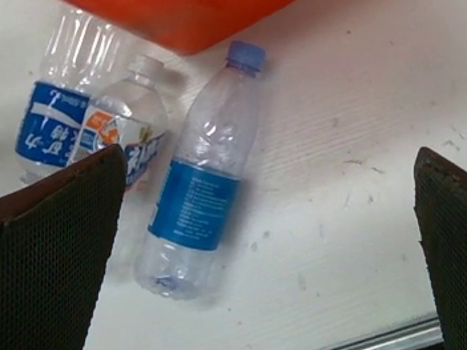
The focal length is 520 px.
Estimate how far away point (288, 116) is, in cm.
48.8
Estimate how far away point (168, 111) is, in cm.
51.2
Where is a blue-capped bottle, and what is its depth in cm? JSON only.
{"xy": [220, 127], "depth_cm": 45.2}
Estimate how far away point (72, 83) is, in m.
0.53
